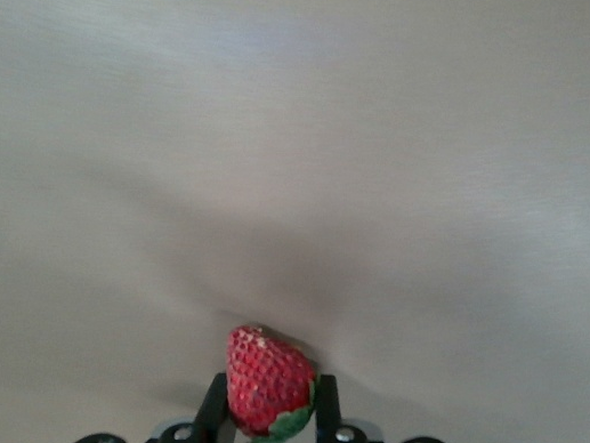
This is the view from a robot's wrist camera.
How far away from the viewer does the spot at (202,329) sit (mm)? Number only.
156
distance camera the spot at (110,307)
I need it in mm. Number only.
155
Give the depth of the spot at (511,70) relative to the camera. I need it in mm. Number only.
143
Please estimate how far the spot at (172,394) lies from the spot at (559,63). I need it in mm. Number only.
175
